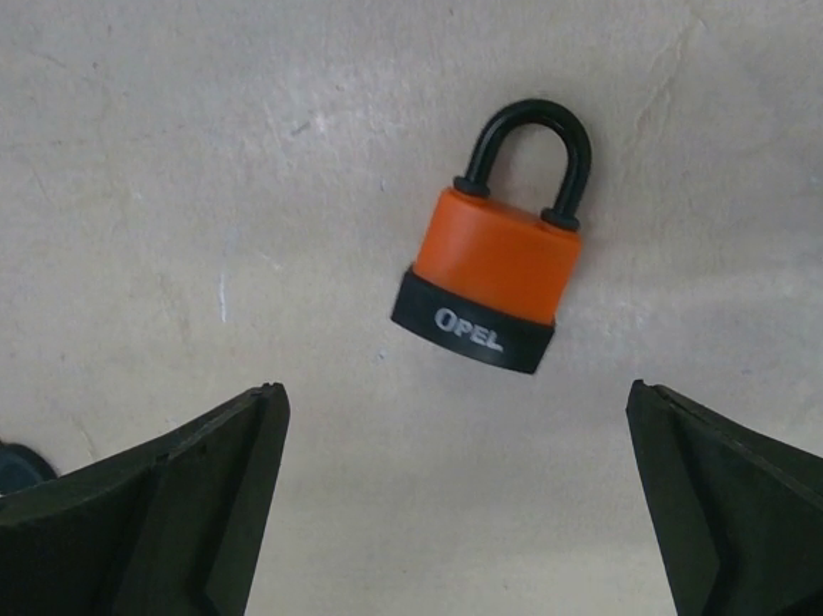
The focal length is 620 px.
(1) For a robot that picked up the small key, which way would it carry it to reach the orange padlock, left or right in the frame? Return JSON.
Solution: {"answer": "right"}
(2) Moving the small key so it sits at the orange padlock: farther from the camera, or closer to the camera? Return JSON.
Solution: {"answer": "closer"}
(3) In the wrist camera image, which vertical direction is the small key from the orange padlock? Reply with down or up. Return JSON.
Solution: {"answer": "down"}
